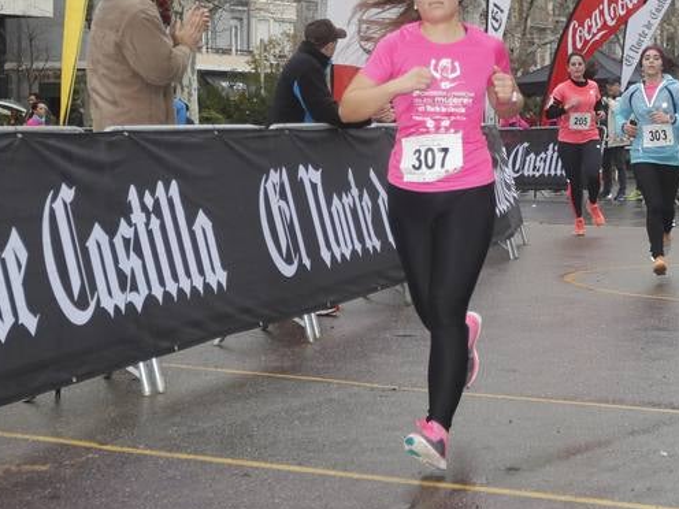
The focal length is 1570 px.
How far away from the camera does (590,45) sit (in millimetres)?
19512

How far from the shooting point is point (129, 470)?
6273 millimetres

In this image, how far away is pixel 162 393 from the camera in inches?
314

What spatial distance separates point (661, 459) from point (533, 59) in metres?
51.0

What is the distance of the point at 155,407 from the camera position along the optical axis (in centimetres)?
763

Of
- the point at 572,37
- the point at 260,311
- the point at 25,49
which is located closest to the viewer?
the point at 260,311

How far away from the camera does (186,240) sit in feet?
27.3

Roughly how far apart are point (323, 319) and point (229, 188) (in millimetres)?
2238

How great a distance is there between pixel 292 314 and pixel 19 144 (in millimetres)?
2985

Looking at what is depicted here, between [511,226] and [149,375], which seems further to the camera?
[511,226]

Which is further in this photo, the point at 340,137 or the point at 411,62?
the point at 340,137

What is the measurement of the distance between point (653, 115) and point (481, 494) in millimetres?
8485

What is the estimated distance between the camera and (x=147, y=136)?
8030mm

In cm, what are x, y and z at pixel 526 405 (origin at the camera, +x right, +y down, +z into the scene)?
(89, 72, 755)

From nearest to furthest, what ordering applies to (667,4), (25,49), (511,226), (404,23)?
(404,23) < (511,226) < (667,4) < (25,49)

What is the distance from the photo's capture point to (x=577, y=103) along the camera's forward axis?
18.6 m

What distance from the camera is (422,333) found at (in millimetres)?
10161

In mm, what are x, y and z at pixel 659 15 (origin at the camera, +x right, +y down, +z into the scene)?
(5177, -3861, 25082)

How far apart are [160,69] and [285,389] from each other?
190cm

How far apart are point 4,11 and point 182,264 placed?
62474mm

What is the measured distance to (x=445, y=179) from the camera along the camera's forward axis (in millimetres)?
6159

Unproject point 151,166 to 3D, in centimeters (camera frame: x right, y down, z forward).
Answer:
(-96, -45, 801)
